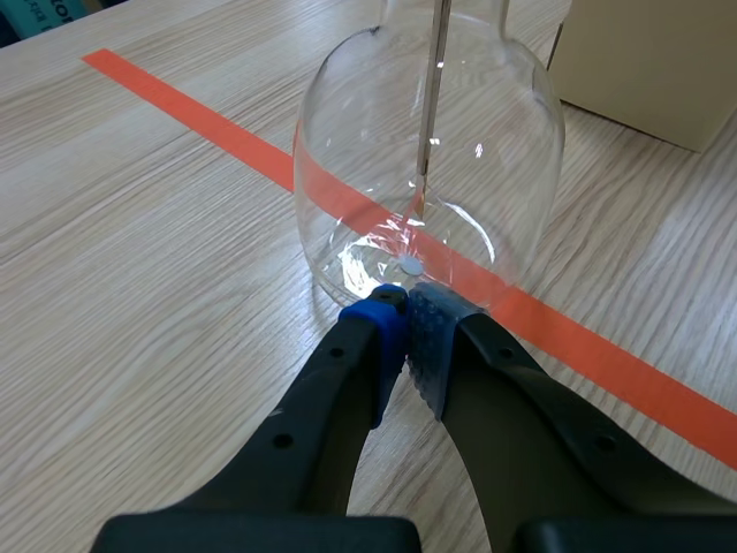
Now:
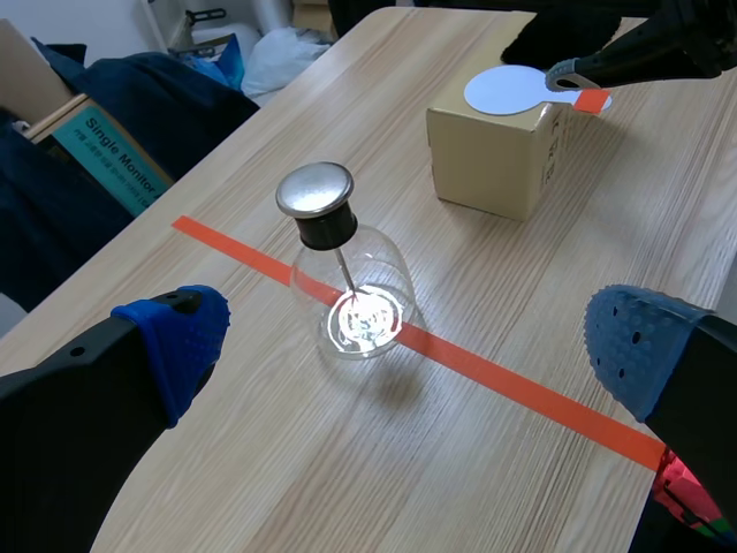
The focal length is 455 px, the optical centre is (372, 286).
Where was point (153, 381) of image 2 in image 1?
on the gripper
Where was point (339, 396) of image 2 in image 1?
hidden
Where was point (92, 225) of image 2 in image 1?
out of view
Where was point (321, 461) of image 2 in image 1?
hidden
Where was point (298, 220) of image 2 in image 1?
out of view
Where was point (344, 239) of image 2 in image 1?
out of view
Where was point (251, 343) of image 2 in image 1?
[178, 262]
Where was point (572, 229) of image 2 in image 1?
out of view
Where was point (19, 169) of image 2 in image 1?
out of view
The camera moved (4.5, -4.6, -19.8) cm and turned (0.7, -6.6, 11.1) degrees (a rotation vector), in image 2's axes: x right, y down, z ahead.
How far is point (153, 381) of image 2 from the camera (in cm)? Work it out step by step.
Same point in image 1: it moves with the camera, so can't triangulate
Estimated depth ≈ 8.5 cm
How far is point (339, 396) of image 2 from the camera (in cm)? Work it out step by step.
Same point in image 1: hidden, so can't triangulate
Estimated depth ≈ 36.2 cm
